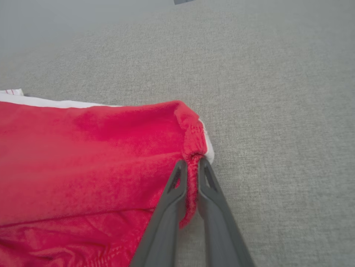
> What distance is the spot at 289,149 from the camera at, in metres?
Roughly 0.12 metres.
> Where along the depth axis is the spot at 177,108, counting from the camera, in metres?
Roughly 0.14 metres.
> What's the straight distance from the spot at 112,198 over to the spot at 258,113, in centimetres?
Roughly 12 centimetres.
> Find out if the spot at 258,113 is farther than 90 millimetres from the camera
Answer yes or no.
Yes.
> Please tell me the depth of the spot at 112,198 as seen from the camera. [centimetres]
Roughly 12 centimetres.
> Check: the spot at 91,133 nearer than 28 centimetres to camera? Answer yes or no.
Yes.
